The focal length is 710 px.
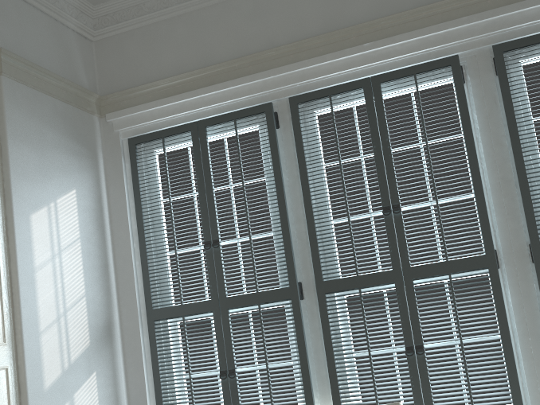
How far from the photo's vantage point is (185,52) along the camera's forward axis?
3.93 metres

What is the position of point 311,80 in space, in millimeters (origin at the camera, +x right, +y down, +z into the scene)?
(211, -624, 3652)

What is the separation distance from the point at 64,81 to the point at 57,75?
6cm

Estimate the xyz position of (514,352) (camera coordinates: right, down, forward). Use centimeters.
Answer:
(111, 68, 316)

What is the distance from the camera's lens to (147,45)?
403 cm

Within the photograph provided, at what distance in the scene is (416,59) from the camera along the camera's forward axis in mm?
3484

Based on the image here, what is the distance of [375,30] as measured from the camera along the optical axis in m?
3.55

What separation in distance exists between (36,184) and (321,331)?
1555 millimetres

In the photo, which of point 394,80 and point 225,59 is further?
point 225,59

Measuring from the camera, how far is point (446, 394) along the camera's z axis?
3180mm

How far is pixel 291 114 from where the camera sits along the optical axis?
3.63 m

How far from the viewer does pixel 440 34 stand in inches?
135

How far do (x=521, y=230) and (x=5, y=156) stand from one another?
2.38 metres

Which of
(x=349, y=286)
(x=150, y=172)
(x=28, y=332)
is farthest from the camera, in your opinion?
(x=150, y=172)

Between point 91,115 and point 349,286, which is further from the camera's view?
point 91,115

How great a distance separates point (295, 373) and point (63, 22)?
2.25 m

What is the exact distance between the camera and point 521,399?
306 centimetres

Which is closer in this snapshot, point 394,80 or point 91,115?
point 394,80

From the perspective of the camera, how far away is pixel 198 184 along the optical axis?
12.4ft

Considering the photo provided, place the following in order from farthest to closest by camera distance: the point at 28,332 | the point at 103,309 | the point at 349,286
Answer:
the point at 103,309 > the point at 349,286 > the point at 28,332

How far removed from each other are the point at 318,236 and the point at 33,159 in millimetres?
1443

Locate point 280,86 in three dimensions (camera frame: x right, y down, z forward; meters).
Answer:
(0.06, -0.60, 3.70)

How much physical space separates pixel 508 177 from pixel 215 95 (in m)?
1.57
